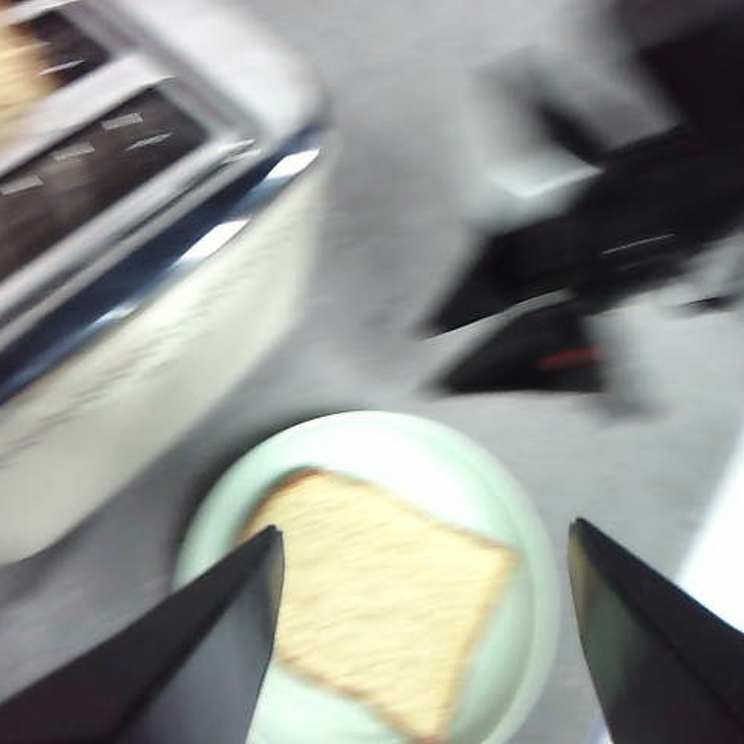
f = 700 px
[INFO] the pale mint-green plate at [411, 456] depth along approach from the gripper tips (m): 0.294
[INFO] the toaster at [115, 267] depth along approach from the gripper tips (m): 0.145
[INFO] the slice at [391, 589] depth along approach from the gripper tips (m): 0.224
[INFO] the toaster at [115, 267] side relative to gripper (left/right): left
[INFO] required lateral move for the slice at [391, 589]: left
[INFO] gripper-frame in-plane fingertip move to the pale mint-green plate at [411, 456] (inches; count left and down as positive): (0.5, 5.3)
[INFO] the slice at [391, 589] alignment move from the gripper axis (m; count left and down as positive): (0.022, 0.183)
